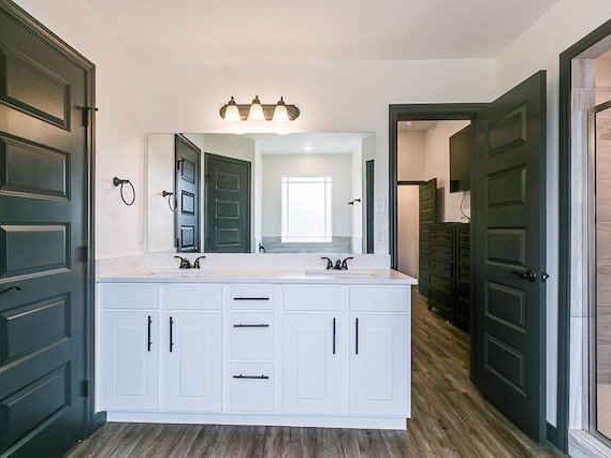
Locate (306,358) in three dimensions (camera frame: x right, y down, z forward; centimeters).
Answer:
(0, 79, 203)

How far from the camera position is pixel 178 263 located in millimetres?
2629

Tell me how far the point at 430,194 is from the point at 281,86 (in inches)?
127

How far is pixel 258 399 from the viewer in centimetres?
202

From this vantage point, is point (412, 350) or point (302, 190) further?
point (412, 350)

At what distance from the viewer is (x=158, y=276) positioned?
2.19 metres

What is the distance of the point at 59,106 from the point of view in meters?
1.68

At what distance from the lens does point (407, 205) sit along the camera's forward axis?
6.38m

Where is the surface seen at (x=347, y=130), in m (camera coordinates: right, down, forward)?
(0.32, -0.77, 2.63)

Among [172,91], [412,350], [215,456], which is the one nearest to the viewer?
[215,456]

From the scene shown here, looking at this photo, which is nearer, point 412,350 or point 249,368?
point 249,368

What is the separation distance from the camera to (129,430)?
1968mm

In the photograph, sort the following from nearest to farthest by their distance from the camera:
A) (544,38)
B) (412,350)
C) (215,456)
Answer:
(215,456) < (544,38) < (412,350)

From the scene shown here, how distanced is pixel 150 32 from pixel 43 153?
3.75 ft

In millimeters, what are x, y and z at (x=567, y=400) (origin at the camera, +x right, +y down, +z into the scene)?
(1431, 942, 1905)

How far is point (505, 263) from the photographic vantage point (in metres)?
2.18

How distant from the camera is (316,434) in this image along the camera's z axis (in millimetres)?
1983

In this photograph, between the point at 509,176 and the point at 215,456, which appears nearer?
the point at 215,456

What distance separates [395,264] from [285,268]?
0.88m

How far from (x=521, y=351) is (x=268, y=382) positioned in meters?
1.52

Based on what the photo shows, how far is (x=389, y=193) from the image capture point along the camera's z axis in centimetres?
259

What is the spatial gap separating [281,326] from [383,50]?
6.79 ft

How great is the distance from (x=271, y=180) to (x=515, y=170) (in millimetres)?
1672
